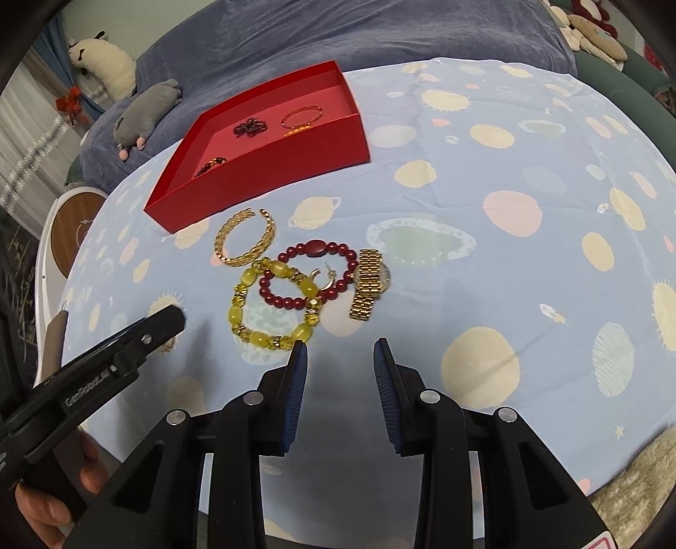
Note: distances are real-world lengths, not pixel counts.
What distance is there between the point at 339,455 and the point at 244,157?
0.745ft

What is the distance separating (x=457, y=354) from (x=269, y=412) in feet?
0.335

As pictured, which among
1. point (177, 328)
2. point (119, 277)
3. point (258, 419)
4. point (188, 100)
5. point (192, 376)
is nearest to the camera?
point (258, 419)

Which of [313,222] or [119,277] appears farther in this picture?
[119,277]

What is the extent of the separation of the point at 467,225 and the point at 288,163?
15.3 cm

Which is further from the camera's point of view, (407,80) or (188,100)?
(188,100)

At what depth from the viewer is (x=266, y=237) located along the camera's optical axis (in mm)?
201

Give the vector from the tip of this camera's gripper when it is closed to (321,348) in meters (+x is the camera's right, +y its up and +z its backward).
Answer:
(-0.012, -0.002, -0.023)

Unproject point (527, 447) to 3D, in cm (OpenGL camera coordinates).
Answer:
(5.4, -4.7, -4.9)

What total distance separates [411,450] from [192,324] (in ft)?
0.624

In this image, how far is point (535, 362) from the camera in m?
0.111

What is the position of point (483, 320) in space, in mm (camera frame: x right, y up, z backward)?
(82, -21, -132)

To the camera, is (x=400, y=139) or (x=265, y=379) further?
(x=400, y=139)

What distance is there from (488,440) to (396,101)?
1.119 ft

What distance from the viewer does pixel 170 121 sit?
2.489 feet

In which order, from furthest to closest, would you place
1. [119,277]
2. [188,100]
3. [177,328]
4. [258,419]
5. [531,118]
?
1. [188,100]
2. [119,277]
3. [531,118]
4. [177,328]
5. [258,419]

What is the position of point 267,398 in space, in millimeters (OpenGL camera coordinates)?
(-23, -37, -78)

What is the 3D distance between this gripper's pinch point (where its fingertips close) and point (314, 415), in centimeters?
4.1

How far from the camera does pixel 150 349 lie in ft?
0.379

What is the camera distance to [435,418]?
6.6cm

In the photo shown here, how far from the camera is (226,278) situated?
0.656 ft

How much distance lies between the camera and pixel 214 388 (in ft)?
0.518

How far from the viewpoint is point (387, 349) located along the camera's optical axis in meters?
0.107

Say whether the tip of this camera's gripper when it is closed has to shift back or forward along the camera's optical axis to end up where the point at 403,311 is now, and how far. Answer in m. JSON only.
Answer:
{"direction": "forward", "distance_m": 0.019}

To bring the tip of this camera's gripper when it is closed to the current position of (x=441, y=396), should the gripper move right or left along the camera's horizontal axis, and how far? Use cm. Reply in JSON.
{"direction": "right", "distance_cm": 3.2}

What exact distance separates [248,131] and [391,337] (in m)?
0.337

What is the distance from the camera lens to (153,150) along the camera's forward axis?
78.4 centimetres
